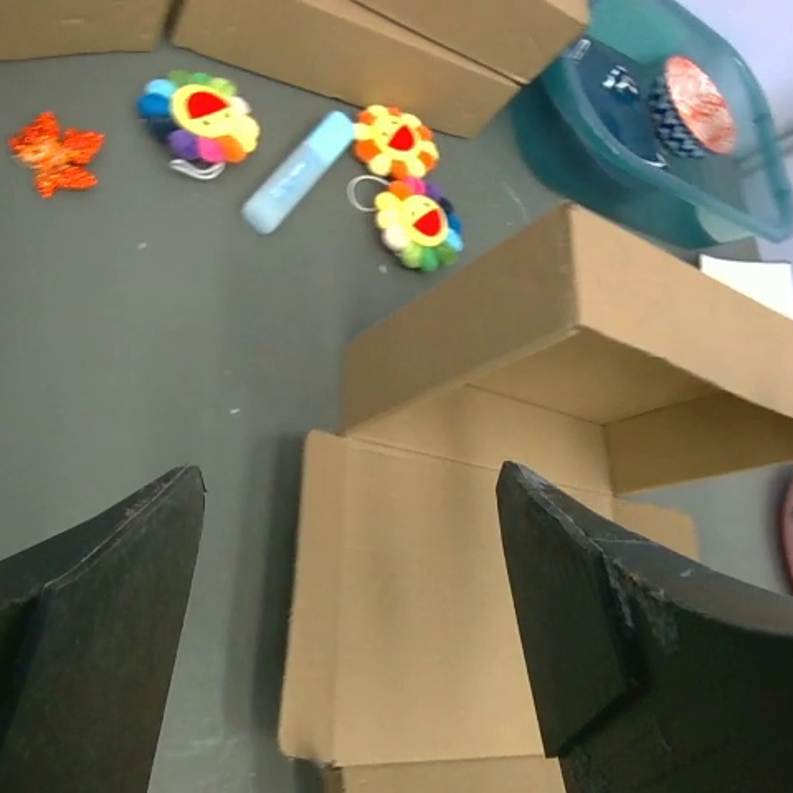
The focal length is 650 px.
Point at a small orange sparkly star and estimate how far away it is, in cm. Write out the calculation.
Location: (58, 161)
Endpoints: (40, 114), (86, 189)
Apparent size = √((86 - 40)² + (189 - 114)²) = 88 px
Physical size ≈ 4.7 cm
Distance = focal length × physical size / apparent size = 650 × 4.7 / 88 = 34.7 cm
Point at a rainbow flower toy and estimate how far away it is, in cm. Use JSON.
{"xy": [194, 111], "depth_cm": 38.5}
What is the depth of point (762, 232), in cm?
61.7
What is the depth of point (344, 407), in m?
0.400
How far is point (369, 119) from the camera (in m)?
0.473
